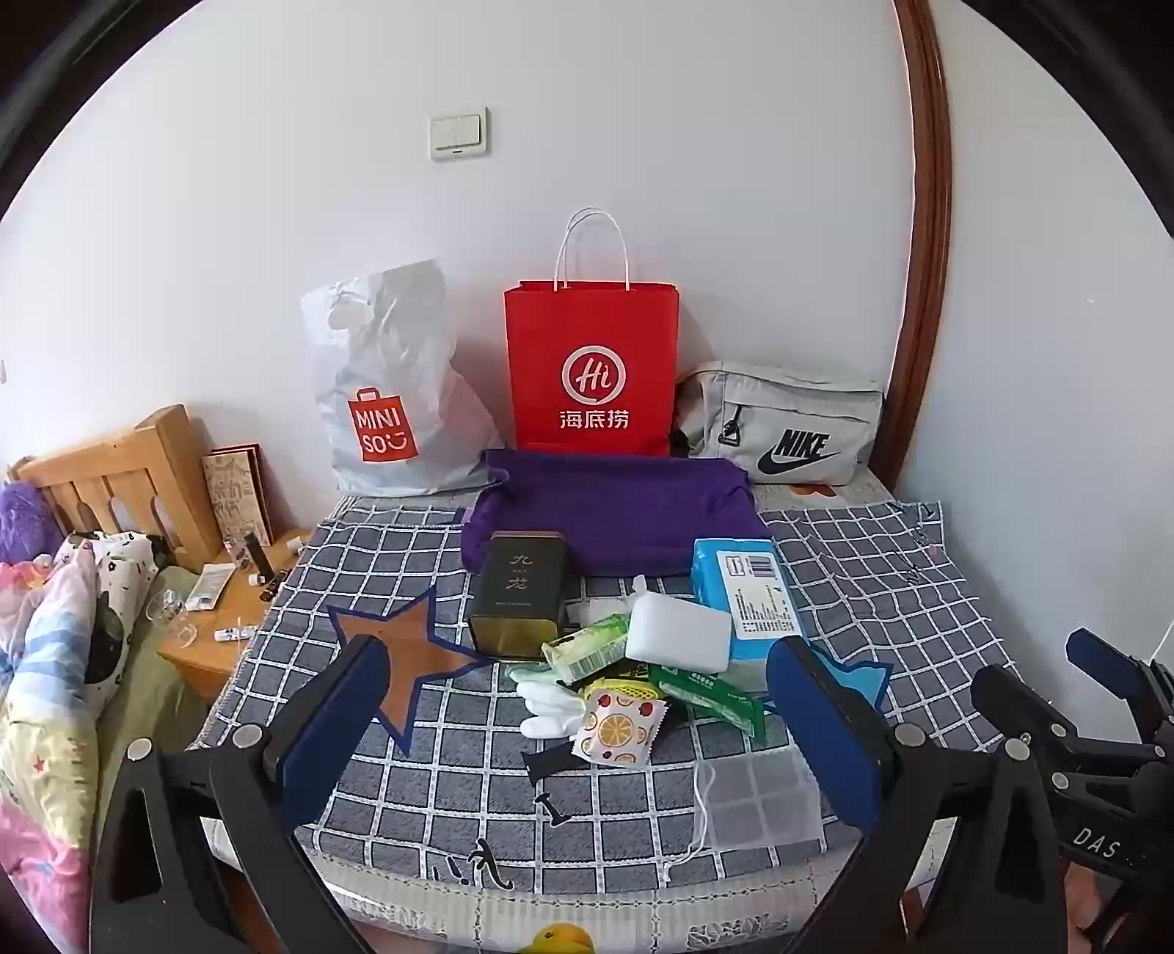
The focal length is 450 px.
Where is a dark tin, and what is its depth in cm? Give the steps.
Position in the image: (519, 593)
Endpoints: (471, 592), (563, 597)
Size in pixels = √((563 − 471)² + (597 − 592)²) = 92 px
Actual size ≈ 8.4 cm
Distance = focal length × actual size / size in pixels = 450 × 8.4 / 92 = 41.1 cm
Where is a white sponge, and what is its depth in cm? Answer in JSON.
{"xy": [679, 641], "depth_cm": 33.0}
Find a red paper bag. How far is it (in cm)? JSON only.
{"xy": [591, 368], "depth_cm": 58.4}
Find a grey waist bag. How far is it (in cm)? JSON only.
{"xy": [782, 419], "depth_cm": 61.2}
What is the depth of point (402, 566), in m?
0.51
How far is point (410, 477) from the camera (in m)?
0.59
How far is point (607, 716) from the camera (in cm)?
31.1
